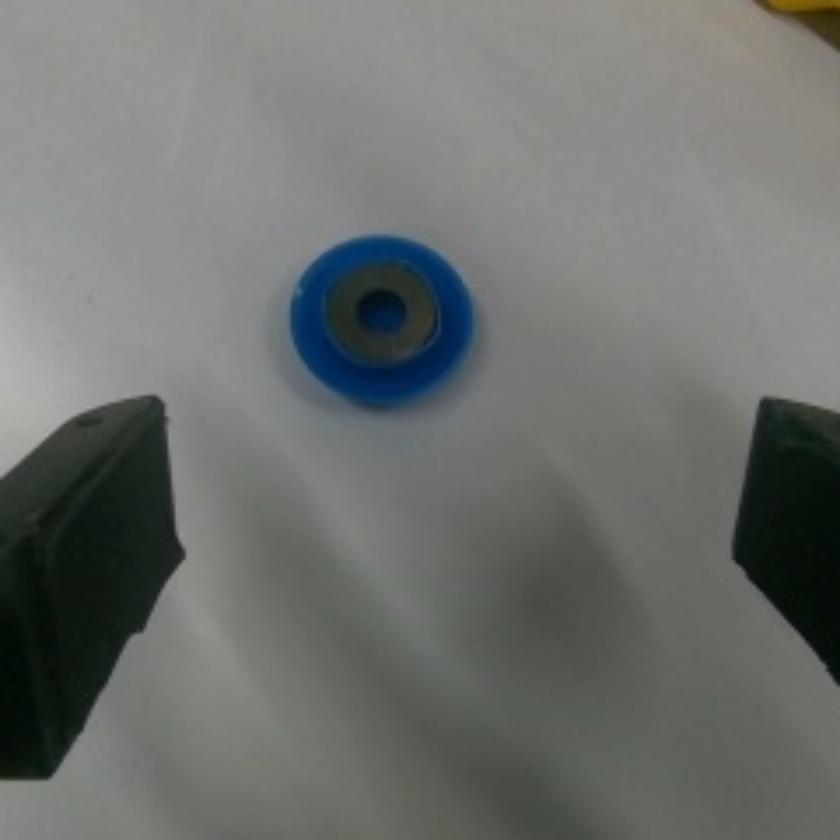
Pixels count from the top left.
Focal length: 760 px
Let me know the depth of the blue disc.
Options: 123 millimetres | 69 millimetres | 219 millimetres
Answer: 123 millimetres
Grasp planning: width of the blue disc?
Answer: 28 millimetres
